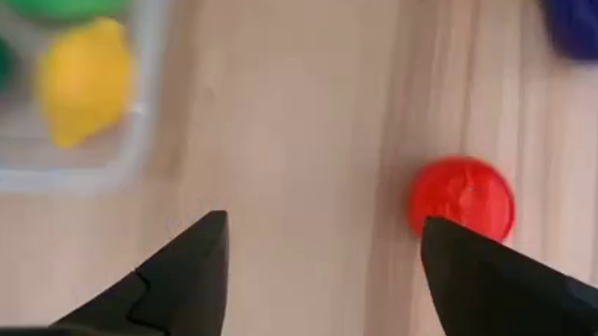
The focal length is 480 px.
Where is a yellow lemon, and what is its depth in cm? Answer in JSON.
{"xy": [85, 67], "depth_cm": 20.9}
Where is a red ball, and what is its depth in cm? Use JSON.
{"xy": [461, 192], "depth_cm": 24.2}
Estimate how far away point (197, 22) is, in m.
0.26
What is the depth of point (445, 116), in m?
0.28
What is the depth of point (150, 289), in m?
0.07
